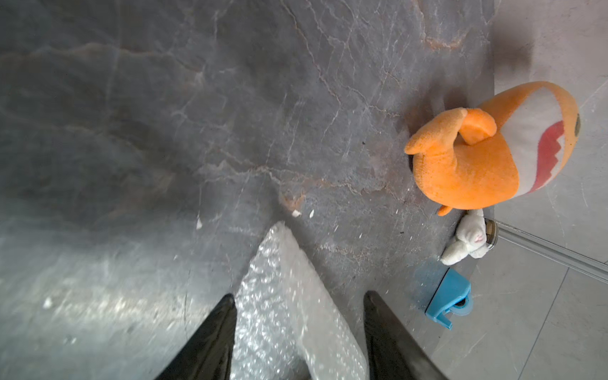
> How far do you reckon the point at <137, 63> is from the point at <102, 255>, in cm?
6.6
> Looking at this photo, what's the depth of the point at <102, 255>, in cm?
8.8
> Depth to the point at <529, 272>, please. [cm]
71.9
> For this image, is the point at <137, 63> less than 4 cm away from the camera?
No.
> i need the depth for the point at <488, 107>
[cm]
24.6
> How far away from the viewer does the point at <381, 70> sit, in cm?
15.2
